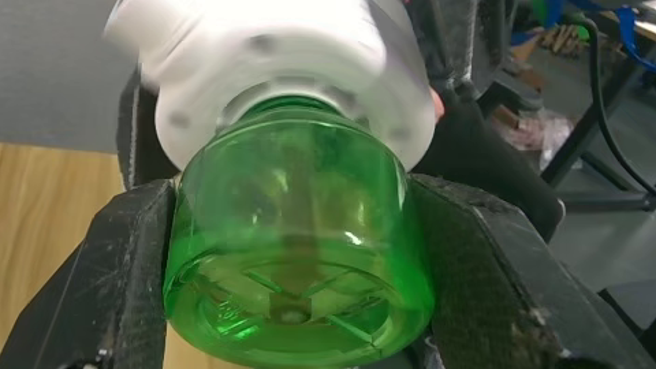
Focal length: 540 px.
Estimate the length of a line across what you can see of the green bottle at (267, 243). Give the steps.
Real size ≈ 4.1 cm
Edge pixels: (166, 263), (414, 214)
Size in the image = √((414 − 166)² + (263 − 214)²) = 253 px
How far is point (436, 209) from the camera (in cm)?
8.6
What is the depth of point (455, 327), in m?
0.078
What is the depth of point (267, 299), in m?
0.089
